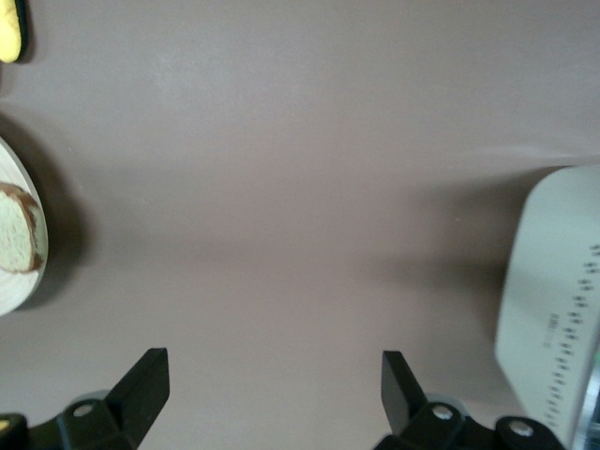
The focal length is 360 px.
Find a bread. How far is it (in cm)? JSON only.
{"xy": [23, 244], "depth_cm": 42.9}
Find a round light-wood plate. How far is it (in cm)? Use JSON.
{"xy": [17, 286], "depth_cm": 47.4}
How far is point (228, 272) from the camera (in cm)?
46.5
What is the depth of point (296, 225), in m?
0.432
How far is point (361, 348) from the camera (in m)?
0.464
